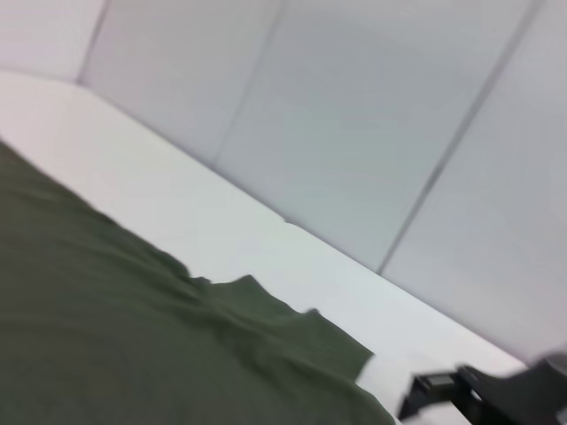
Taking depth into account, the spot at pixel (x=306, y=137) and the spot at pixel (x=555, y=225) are 0.41 m apart.
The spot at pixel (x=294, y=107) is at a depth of 0.94 m.
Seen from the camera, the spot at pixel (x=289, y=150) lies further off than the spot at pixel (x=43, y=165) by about 0.25 m.
